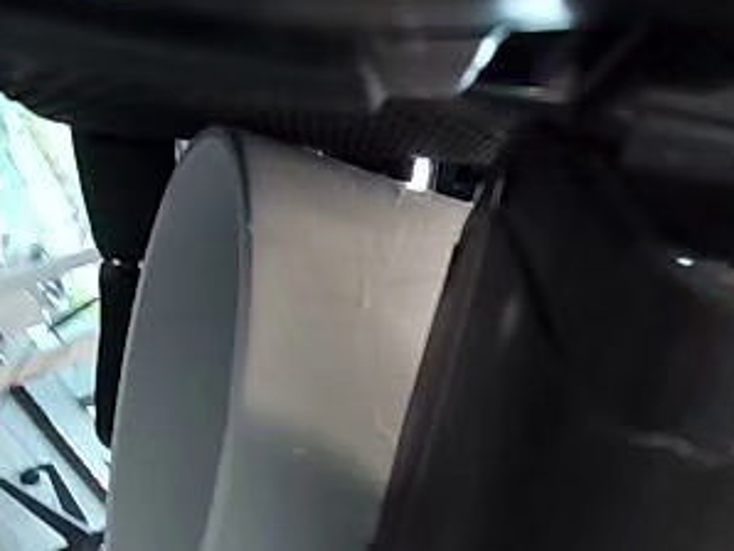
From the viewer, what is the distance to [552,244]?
0.052 meters

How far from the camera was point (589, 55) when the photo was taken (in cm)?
5.6

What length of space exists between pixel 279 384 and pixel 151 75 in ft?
0.112

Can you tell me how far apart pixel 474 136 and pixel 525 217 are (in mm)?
45

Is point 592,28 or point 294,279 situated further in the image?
point 294,279

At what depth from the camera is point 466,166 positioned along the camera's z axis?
0.367ft

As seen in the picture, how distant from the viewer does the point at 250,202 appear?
0.286ft

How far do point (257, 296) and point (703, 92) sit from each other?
0.047 m

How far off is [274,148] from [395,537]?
0.172 feet

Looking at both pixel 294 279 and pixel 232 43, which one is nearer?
pixel 232 43

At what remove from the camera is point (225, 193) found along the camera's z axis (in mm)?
108

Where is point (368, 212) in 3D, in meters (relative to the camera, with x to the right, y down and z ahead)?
(0.000, -0.008, 0.093)

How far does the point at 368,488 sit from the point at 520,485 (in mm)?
31

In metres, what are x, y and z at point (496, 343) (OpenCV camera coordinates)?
(0.009, 0.005, 0.054)

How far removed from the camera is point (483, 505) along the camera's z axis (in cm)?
5.4

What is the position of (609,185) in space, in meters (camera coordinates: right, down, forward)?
(0.017, -0.006, 0.052)

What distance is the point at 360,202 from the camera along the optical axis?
0.306 ft

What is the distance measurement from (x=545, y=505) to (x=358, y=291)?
0.039 meters

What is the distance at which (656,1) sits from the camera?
0.051 m

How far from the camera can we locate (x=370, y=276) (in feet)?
0.286
